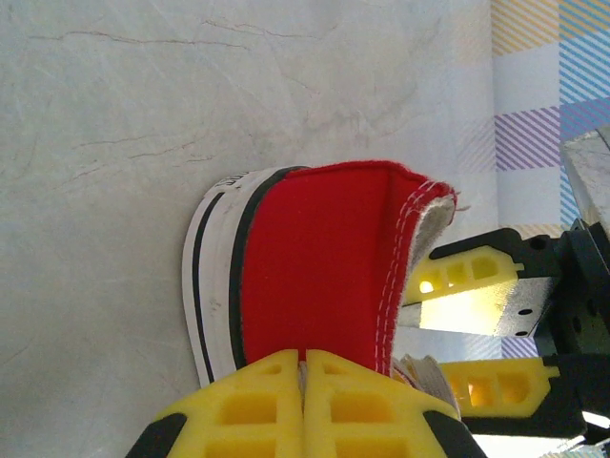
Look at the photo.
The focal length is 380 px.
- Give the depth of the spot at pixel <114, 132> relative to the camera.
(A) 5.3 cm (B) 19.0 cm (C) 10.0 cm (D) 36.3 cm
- C
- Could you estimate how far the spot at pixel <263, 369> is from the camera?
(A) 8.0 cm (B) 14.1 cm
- A
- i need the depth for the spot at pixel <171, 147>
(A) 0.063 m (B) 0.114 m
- B
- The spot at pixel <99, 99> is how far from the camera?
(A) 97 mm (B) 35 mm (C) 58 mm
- A
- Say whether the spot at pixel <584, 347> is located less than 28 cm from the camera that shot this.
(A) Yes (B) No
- A
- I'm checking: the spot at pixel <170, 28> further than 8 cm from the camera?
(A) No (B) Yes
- B
